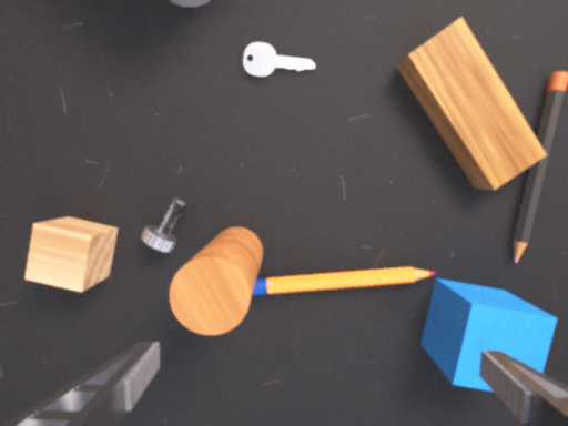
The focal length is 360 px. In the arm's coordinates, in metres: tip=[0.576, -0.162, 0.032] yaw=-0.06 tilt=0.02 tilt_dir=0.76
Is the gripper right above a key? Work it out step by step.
Key: at (271, 61)
Going straight down, the gripper lands at: (302, 267)
Offset right in the image: about -0.021 m
Offset up in the image: about 0.120 m
Image right, in the arm's axes = (cos(yaw), sin(yaw)) = (cos(-0.06), sin(-0.06)) = (0.998, -0.060)
Image up, in the arm's axes = (-sin(yaw), cos(yaw)) = (0.060, 0.998)
Move = offset right * image right + offset up * image up = -0.021 * (0.998, -0.060) + 0.120 * (0.060, 0.998) = (-0.014, 0.121) m
Goal = tip + move = (0.576, -0.162) + (-0.014, 0.121) = (0.562, -0.041) m
Length of the move = sqrt((-0.014)^2 + 0.121^2) = 0.122 m
Lined up (within 0.02 m)? 0.122 >= 0.02, so no
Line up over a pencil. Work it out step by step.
Pencil: at (338, 281)
Going straight down, the gripper lands at: (302, 267)
Offset right in the image: about 0.021 m
Offset up in the image: about -0.006 m
Image right, in the arm's axes = (cos(yaw), sin(yaw)) = (cos(-0.06), sin(-0.06)) = (0.998, -0.060)
Image up, in the arm's axes = (-sin(yaw), cos(yaw)) = (0.060, 0.998)
Move = offset right * image right + offset up * image up = 0.021 * (0.998, -0.060) + (-0.006) * (0.060, 0.998) = (0.021, -0.007) m
Goal = tip + move = (0.576, -0.162) + (0.021, -0.007) = (0.597, -0.169) m
Length of the move = sqrt(0.021^2 + (-0.007)^2) = 0.022 m
Already lined up (within 0.02 m)? 0.022 >= 0.02, so no
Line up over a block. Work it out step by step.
Block: at (483, 326)
Going straight down, the gripper lands at: (302, 267)
Offset right in the image: about 0.088 m
Offset up in the image: about -0.017 m
Image right, in the arm's axes = (cos(yaw), sin(yaw)) = (cos(-0.06), sin(-0.06)) = (0.998, -0.060)
Image up, in the arm's axes = (-sin(yaw), cos(yaw)) = (0.060, 0.998)
Move = offset right * image right + offset up * image up = 0.088 * (0.998, -0.060) + (-0.017) * (0.060, 0.998) = (0.087, -0.022) m
Goal = tip + move = (0.576, -0.162) + (0.087, -0.022) = (0.663, -0.184) m
Length of the move = sqrt(0.087^2 + (-0.022)^2) = 0.090 m
Already lined up (within 0.02 m)? 0.090 >= 0.02, so no
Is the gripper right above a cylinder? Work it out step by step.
Cylinder: at (217, 283)
Going straight down, the gripper lands at: (302, 267)
Offset right in the image: about -0.037 m
Offset up in the image: about 0.014 m (measured in the arm's xy plane; from this camera angle, the point appears below the landing spot)
Image right, in the arm's axes = (cos(yaw), sin(yaw)) = (cos(-0.06), sin(-0.06)) = (0.998, -0.060)
Image up, in the arm's axes = (-sin(yaw), cos(yaw)) = (0.060, 0.998)
Move = offset right * image right + offset up * image up = -0.037 * (0.998, -0.060) + 0.014 * (0.060, 0.998) = (-0.036, 0.016) m
Goal = tip + move = (0.576, -0.162) + (-0.036, 0.016) = (0.540, -0.146) m
Length of the move = sqrt((-0.036)^2 + 0.016^2) = 0.039 m
Lined up (within 0.02 m)? 0.039 >= 0.02, so no
